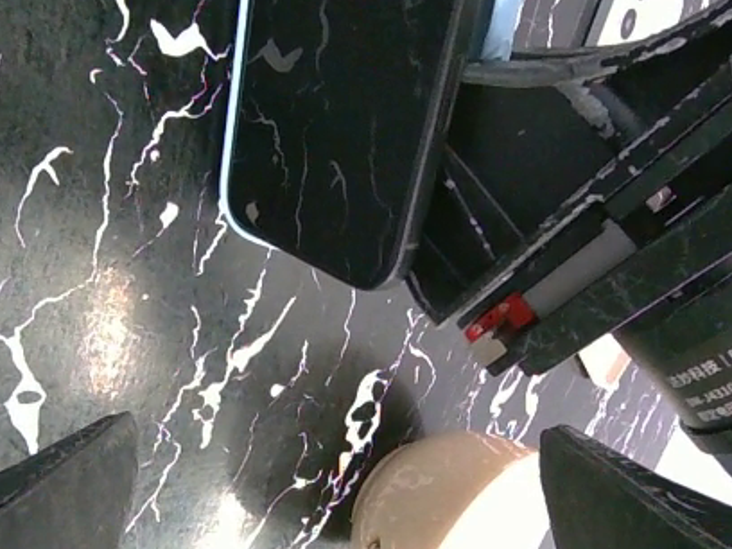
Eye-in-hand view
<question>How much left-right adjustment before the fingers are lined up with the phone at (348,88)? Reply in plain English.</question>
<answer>The left/right gap between the gripper fingers and the phone at (348,88) measures 0.1 cm to the right.</answer>
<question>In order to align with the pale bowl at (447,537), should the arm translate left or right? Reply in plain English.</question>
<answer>To grasp the pale bowl at (447,537), the jaws have to slide right.</answer>
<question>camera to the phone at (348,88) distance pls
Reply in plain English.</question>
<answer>From the viewpoint of this photo, the phone at (348,88) is 17.0 cm away.</answer>
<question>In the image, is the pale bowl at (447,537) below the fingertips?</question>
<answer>Yes.</answer>
